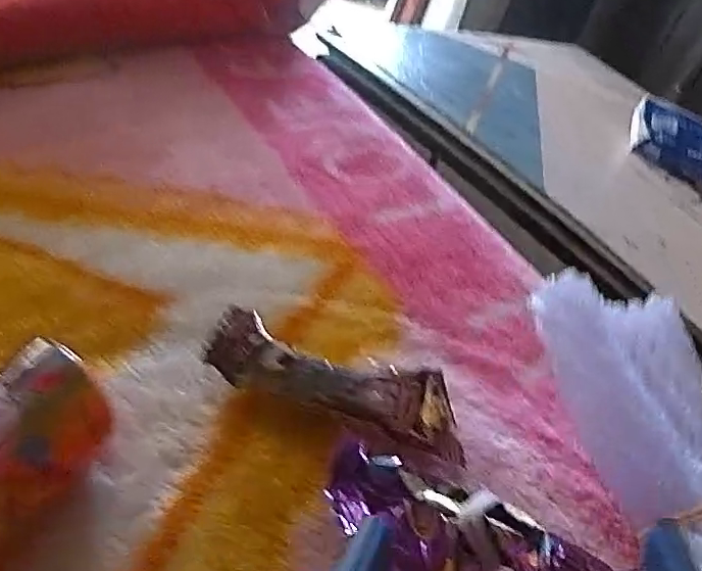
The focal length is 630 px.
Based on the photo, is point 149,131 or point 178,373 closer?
point 178,373

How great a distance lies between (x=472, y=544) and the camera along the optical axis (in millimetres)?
136

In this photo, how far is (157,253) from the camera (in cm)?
22.0

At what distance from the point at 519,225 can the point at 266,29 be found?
0.395 m

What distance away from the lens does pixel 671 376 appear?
167mm

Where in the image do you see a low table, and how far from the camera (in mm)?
(628,199), 702 mm

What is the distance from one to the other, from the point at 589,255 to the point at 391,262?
16.85 inches

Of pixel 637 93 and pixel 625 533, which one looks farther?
pixel 637 93

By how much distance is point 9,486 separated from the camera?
0.396 ft

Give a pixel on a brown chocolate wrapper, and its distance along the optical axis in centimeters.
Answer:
(343, 387), 17.6 centimeters

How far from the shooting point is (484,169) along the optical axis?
70.5 cm

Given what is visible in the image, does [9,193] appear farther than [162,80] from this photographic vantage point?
No

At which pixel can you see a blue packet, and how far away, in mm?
[680,133], 838 mm

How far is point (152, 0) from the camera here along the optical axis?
0.346 meters

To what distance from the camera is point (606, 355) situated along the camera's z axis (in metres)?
0.169

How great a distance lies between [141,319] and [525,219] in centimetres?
54.8

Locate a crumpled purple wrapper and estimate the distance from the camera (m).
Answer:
(445, 537), 0.138 m

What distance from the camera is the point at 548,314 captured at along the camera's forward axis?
7.11 inches

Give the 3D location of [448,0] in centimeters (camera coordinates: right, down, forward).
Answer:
(23.3, -83.1, 167.9)

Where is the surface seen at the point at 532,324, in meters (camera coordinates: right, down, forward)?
(0.071, 0.015, 0.238)

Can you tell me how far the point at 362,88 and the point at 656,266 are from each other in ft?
1.553
